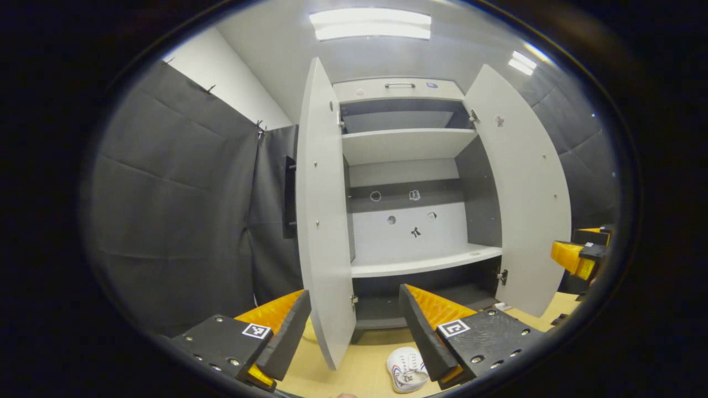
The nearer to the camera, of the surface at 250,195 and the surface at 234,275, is the surface at 234,275.
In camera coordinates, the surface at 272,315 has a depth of 9.4 centimeters.
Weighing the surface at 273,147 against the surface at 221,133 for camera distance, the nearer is the surface at 221,133.
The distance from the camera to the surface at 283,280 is 106.9 centimeters.
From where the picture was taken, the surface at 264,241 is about 115.3 centimeters away.
